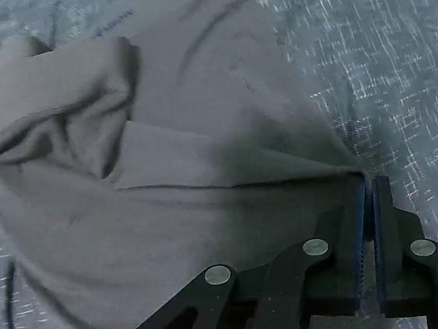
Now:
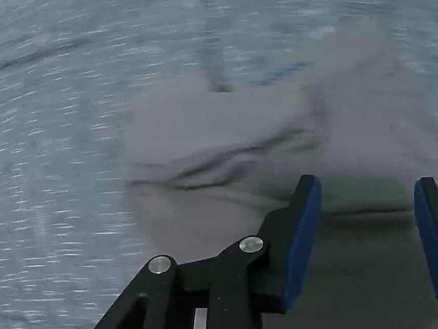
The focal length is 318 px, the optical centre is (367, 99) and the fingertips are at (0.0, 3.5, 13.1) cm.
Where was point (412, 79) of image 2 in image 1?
[263, 18]
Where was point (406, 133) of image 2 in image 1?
[245, 85]
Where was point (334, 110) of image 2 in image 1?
[150, 62]
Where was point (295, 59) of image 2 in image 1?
[122, 10]
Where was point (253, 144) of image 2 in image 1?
[58, 110]
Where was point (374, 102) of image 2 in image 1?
[205, 49]
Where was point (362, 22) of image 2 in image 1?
out of view
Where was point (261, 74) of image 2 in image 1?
[90, 32]
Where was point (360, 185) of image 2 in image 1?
[175, 152]
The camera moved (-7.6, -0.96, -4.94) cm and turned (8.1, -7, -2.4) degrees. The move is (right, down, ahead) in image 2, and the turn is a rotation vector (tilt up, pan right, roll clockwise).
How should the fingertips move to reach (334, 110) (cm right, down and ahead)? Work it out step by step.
Match in image 1: (150, 62)
Lens distortion: too large to triangulate
Estimated depth ≈ 21.6 cm
Right of the camera = (x − centre x) × depth ÷ focal length = (334 − 367) × 21.6 ÷ 318 = -2.2 cm
Down from the camera = (y − centre y) × depth ÷ focal length = (110 − 99) × 21.6 ÷ 318 = 0.7 cm
From the fingertips = (right, down, depth) − fingertips = (-2.2, 0.7, 21.6) − (0.0, 3.5, 13.1) = (-2.2, -2.8, 8.5) cm
Between the fingers? no
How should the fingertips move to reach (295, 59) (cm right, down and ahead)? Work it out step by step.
Match in image 1: (122, 10)
Lens distortion: too large to triangulate
Estimated depth ≈ 22.4 cm
Right of the camera ≈ -5.2 cm
Down from the camera ≈ -2.9 cm
From the fingertips = (right, down, depth) − fingertips = (-5.2, -2.9, 22.4) − (0.0, 3.5, 13.1) = (-5.2, -6.4, 9.3) cm
Between the fingers? no
